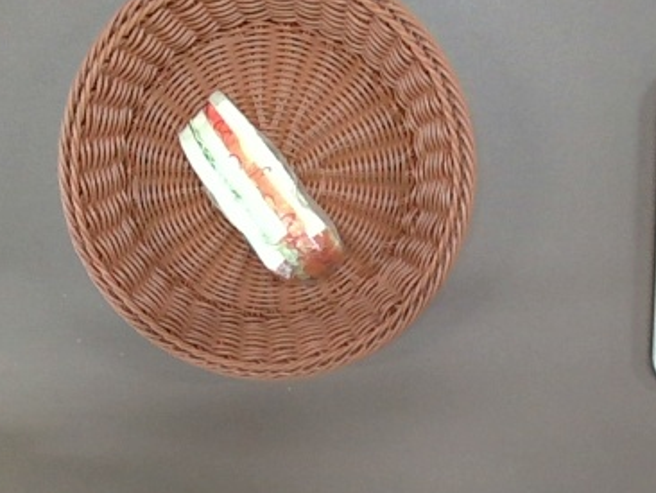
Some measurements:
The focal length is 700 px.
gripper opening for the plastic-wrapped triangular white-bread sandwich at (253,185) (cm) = 5.3
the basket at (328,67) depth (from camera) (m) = 0.514
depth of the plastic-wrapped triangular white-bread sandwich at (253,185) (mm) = 457
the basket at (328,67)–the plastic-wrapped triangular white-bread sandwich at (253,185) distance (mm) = 127
